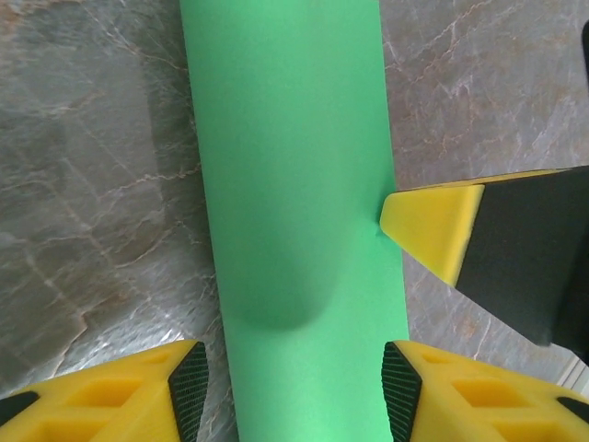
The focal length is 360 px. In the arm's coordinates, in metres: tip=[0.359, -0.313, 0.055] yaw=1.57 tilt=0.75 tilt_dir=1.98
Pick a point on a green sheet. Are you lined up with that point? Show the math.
Green sheet: at (287, 73)
Spot straight below the gripper: (244, 324)
Gap right in the picture ≈ 0.013 m
Gap up in the picture ≈ 0.074 m
Picture right, in the arm's axes = (cos(yaw), sin(yaw)) = (cos(1.57), sin(1.57)) = (0.001, 1.000)
Picture up, in the arm's axes = (-sin(yaw), cos(yaw)) = (-1.000, 0.001)
Move = gap right × picture right + gap up × picture up = 0.013 × (0.001, 1.000) + 0.074 × (-1.000, 0.001) = (-0.074, 0.013) m
Target = tip + move = (0.359, -0.313) + (-0.074, 0.013) = (0.285, -0.300) m
Distance to move = √((-0.074)² + 0.013²) = 0.075 m
Lined up (within 0.02 m)? 0.075 ≥ 0.02, so no
